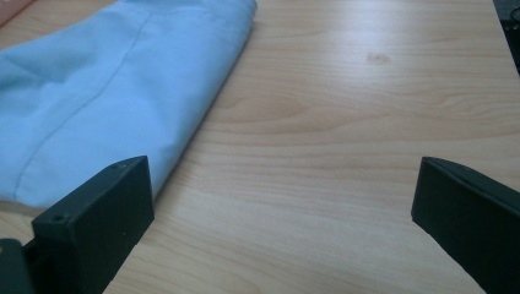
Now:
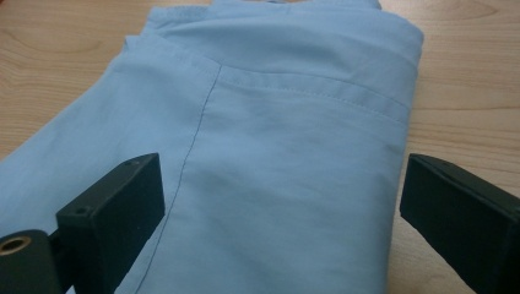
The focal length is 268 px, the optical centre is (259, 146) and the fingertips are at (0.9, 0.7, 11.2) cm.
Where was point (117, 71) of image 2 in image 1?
[97, 15]
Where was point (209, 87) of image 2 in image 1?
[143, 22]
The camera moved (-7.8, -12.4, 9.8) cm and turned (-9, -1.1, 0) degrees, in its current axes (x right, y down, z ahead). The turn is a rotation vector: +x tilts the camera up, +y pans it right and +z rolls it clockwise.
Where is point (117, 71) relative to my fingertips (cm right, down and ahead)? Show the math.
Match in image 1: (97, 15)
Lens distortion: small
Corrected for the turn = (97, 15) rotated by (9, 1.1, 0) degrees = (89, -40)
Shift in y = -40 - 71 = -111 px
Pixels from centre = -40 - 146 = -186 px
Depth = (focal length · move down - pixels from centre · move ahead) / shift = (268 · (-12.4) - (-186) · 9.8) / (-111) = (-3323.2 - (-1822.8)) / (-111) = -1500.4 / (-111) = 13.5 cm
Right of the camera = (x - centre x) · depth / focal length = (117 - 259) · 13.5 / 268 = -7.2 cm
Down from the camera = (y - centre y) · depth / focal length = (71 - 146) · 13.5 / 268 = -3.8 cm
Offset = (right, down, depth) - fingertips = (-7.2, -3.8, 13.5) - (0.9, 0.7, 11.2) = (-8.1, -4.5, 2.3) cm
If I closed now, would that point be between the fingertips? no
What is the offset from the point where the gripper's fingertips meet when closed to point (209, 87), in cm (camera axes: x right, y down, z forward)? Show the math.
Match in image 1: (143, 22)
Lens distortion: small
Corrected for the turn = (143, 22) rotated by (9, 1.1, 0) degrees = (139, -32)
Shift in y = -32 - 87 = -119 px
Pixels from centre = -32 - 146 = -178 px
Depth = (focal length · move down - pixels from centre · move ahead) / shift = (268 · (-12.4) - (-178) · 9.8) / (-119) = (-3323.2 - (-1744.4)) / (-119) = -1578.8 / (-119) = 13.3 cm
Right of the camera = (x - centre x) · depth / focal length = (209 - 259) · 13.3 / 268 = -2.5 cm
Down from the camera = (y - centre y) · depth / focal length = (87 - 146) · 13.3 / 268 = -2.9 cm
Offset = (right, down, depth) - fingertips = (-2.5, -2.9, 13.3) - (0.9, 0.7, 11.2) = (-3.4, -3.6, 2.1) cm
If I closed now, would that point be between the fingertips? no
